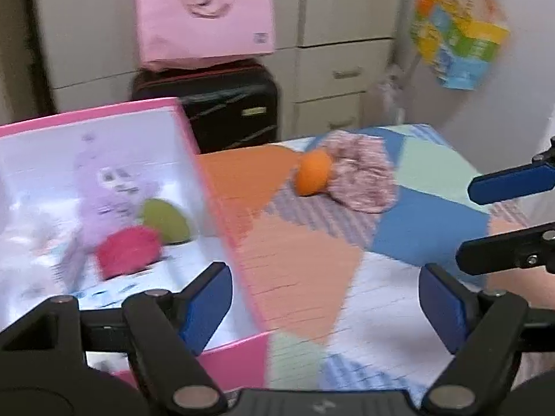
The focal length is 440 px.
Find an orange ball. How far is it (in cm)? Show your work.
Position in the image: (315, 172)
Endpoints: (304, 196), (323, 149)
Size in the image = √((323 − 304)² + (196 − 149)²) = 51 px
True size ≈ 5.5 cm
Depth = focal length × true size / size in the image = 440 × 5.5 / 51 = 47.5 cm
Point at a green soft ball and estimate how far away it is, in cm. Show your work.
Position in the image: (167, 220)
Endpoints: (145, 200), (187, 242)
Size in the image = √((187 − 145)² + (242 − 200)²) = 59 px
True size ≈ 5.5 cm
Depth = focal length × true size / size in the image = 440 × 5.5 / 59 = 41.0 cm
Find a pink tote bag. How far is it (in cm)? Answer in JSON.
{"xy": [205, 7], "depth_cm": 90.1}
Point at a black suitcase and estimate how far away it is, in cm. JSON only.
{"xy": [223, 106], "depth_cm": 94.2}
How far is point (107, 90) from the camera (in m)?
1.001
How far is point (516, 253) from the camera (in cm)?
16.8
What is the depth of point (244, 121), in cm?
98.6
